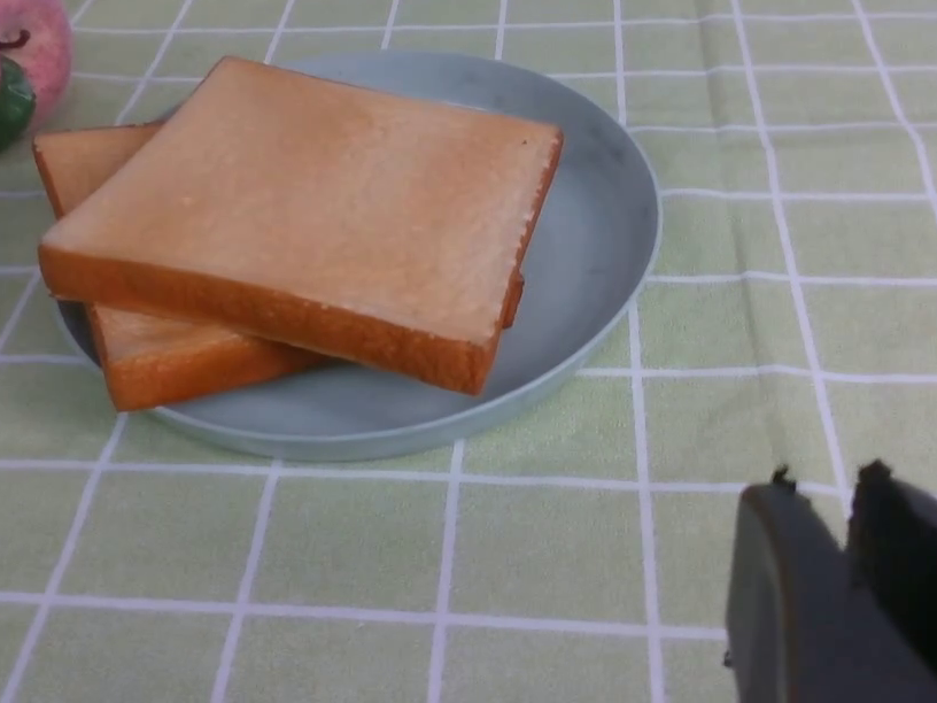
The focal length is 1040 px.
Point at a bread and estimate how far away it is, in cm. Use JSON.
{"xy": [314, 210], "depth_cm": 28.8}
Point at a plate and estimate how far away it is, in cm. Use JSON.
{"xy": [589, 244], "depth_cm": 32.7}
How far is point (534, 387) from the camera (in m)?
0.270
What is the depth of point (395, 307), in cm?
25.9
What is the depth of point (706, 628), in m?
0.236
